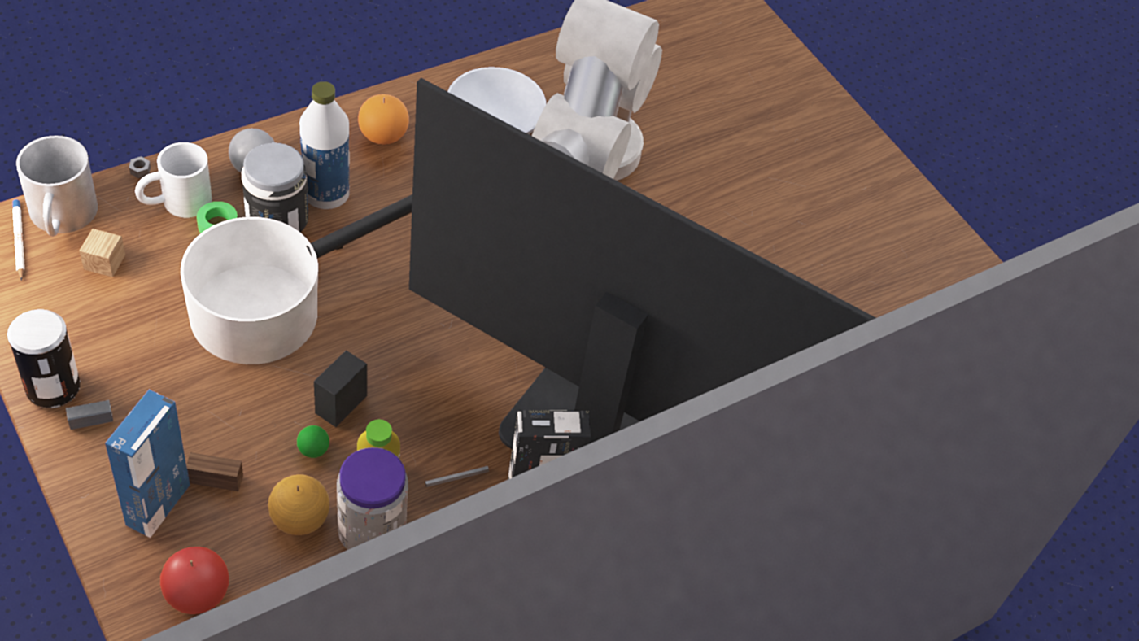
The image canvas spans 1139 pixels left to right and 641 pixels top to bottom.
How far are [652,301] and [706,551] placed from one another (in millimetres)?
291

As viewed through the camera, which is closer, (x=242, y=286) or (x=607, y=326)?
(x=607, y=326)

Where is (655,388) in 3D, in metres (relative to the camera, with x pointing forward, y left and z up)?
(1.778, -0.102, -0.080)

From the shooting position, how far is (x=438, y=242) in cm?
181.9

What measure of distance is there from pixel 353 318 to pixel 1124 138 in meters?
2.045

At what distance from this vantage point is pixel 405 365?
1951 millimetres

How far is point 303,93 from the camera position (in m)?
3.117

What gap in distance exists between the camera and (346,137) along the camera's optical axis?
201.4cm

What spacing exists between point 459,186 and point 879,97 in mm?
1806

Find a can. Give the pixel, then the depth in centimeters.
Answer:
(44, 358), 177.0 centimeters

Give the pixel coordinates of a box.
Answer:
[148, 463]

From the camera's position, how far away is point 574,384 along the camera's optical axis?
1950mm

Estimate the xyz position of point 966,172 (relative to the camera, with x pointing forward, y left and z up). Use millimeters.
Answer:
(3189, -843, 314)

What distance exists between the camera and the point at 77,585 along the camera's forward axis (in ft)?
7.873

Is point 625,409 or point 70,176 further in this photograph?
point 70,176

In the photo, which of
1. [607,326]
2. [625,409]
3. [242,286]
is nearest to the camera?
[607,326]

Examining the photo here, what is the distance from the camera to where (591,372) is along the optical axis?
5.841ft

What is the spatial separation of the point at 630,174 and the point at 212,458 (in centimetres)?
75.9

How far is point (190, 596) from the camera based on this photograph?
1663 mm
